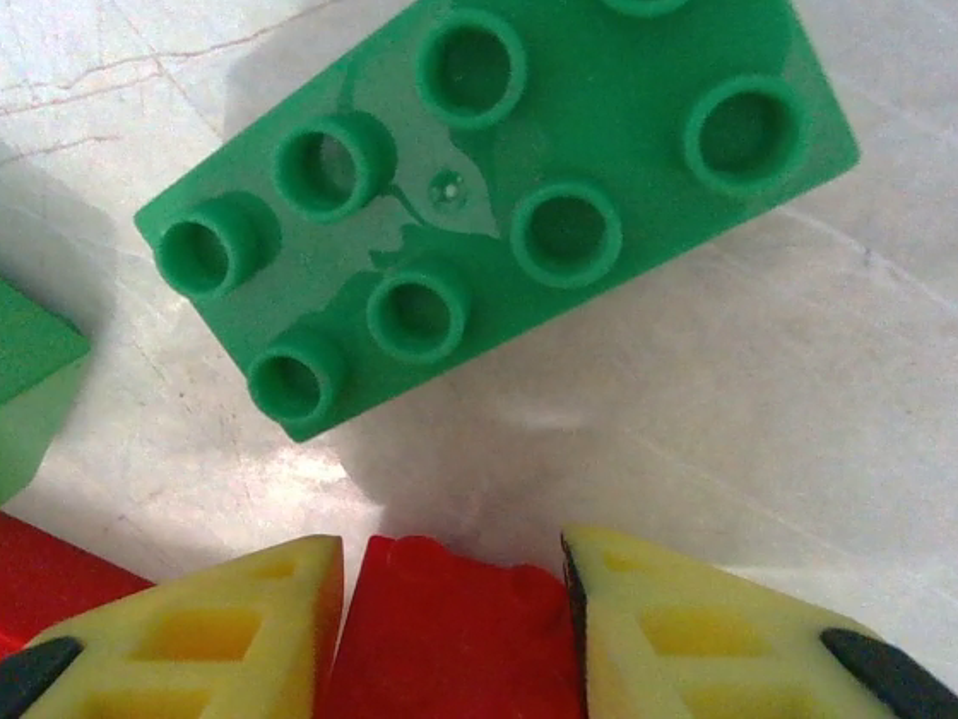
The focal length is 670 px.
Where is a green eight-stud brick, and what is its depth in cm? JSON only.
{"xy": [496, 154], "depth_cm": 6.0}
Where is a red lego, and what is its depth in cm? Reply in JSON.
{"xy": [443, 635], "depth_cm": 8.2}
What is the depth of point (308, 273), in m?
0.068
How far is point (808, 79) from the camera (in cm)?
5.3
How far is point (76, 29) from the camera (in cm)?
8.5
